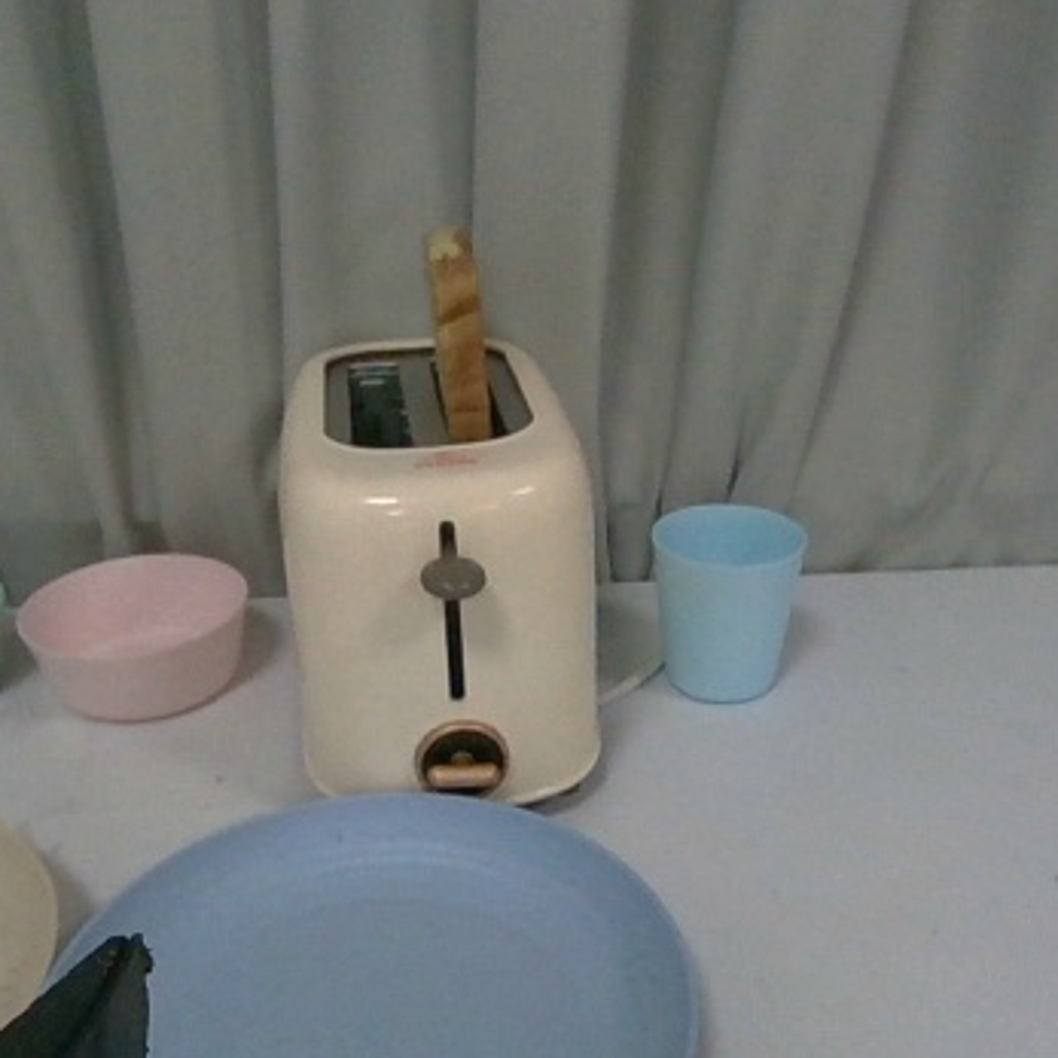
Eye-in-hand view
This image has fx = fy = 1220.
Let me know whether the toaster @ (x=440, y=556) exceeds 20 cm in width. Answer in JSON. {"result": false}
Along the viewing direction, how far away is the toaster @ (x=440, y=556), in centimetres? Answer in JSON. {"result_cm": 46.6}
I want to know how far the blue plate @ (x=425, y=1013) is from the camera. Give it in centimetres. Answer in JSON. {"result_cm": 44.1}
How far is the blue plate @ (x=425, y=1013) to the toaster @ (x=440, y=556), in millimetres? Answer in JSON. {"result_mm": 170}
